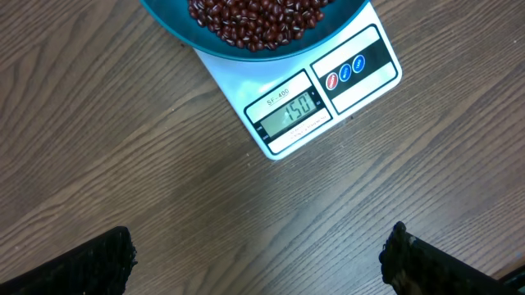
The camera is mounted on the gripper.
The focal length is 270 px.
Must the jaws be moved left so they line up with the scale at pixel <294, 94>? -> No
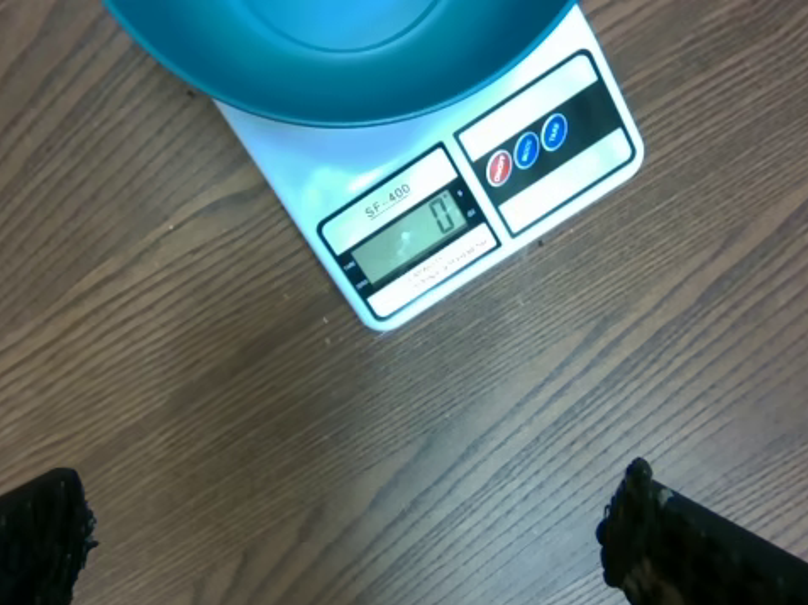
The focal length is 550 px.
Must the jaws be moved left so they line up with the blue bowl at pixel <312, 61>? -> Yes
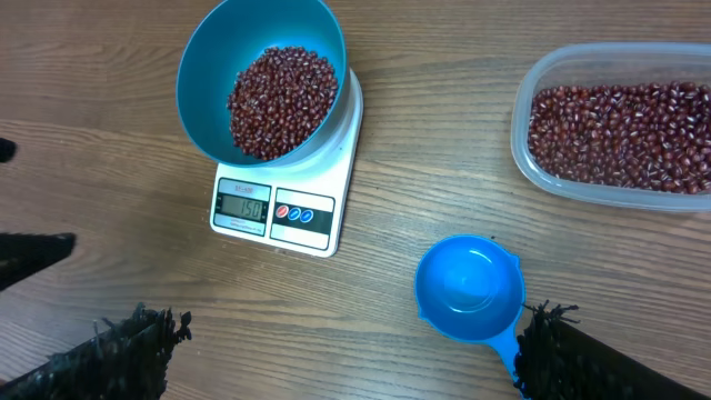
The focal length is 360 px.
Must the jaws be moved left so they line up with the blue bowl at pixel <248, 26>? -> Yes
